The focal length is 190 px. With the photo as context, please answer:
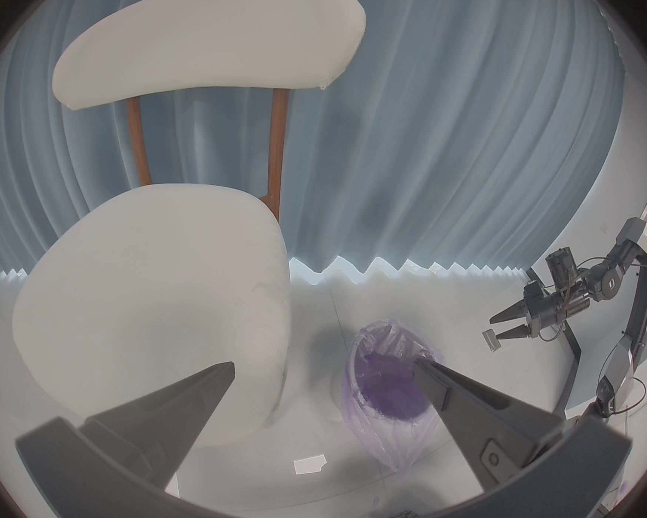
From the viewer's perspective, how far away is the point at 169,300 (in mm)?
147

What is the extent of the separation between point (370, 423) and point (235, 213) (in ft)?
1.401

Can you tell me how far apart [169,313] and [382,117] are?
0.610m

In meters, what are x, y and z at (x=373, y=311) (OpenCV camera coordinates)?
(0.199, 0.203, 0.727)

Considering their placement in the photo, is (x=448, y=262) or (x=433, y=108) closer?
(x=433, y=108)

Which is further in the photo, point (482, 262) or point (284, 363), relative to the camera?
point (482, 262)

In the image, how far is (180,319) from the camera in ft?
0.458

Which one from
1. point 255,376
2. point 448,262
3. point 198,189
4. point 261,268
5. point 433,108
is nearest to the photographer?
point 255,376

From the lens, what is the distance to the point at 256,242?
9.04 inches

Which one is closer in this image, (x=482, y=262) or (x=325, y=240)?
(x=325, y=240)

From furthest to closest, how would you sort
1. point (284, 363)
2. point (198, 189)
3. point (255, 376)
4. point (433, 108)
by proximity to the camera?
point (433, 108)
point (198, 189)
point (284, 363)
point (255, 376)

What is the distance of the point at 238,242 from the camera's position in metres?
0.222

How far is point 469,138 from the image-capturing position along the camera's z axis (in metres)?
0.484

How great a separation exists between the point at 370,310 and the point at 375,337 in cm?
33.8

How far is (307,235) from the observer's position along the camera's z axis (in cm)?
67.8

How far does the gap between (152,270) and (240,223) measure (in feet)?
0.413

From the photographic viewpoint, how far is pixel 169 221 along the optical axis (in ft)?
0.720

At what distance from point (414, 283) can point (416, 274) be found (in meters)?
0.069

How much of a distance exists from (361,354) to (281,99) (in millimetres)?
500

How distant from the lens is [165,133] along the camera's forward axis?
0.321 metres

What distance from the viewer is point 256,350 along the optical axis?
142 millimetres

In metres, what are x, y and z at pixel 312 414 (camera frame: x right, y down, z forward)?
(-0.028, 0.423, 0.429)

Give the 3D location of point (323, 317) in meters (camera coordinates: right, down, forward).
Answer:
(0.001, 0.205, 0.658)
